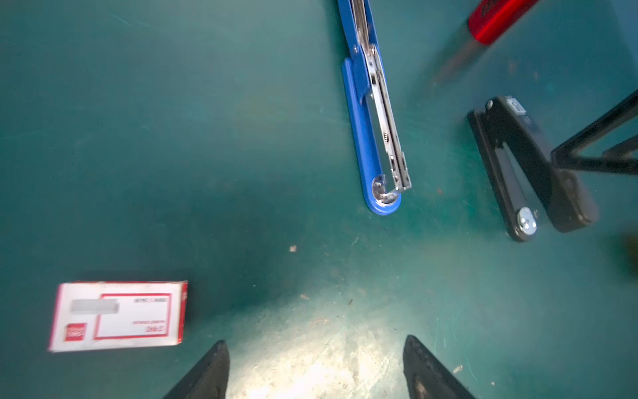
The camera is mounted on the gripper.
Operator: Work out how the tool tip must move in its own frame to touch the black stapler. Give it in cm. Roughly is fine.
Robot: right 21, up 2, forward 15
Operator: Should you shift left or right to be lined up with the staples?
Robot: left
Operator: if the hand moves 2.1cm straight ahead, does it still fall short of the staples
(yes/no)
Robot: yes
